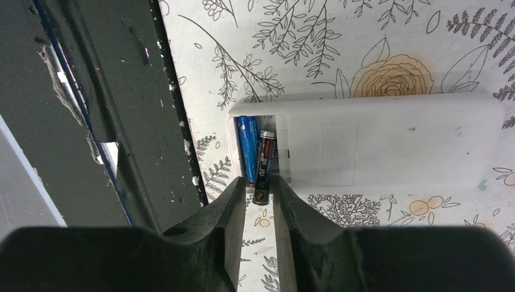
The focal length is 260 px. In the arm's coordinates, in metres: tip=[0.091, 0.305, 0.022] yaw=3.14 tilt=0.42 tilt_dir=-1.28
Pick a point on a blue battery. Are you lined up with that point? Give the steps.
Blue battery: pixel (247, 121)
Spot straight below the gripper: (258, 180)
Offset right in the image ≈ -0.005 m
Offset up in the image ≈ 0.034 m
Image right, in the arm's axes = (cos(yaw), sin(yaw)) = (cos(3.14), sin(3.14)) = (-1.000, 0.002)
Image up, in the arm's axes = (-sin(yaw), cos(yaw)) = (-0.002, -1.000)
Move = offset right * image right + offset up * image up = -0.005 * (-1.000, 0.002) + 0.034 * (-0.002, -1.000) = (0.005, -0.034) m
Goal = tip + move = (0.091, 0.305) + (0.005, -0.034) = (0.096, 0.271) m
Length of the move = sqrt(0.005^2 + (-0.034)^2) = 0.034 m
Lined up (within 0.02 m)? 0.034 >= 0.02, so no
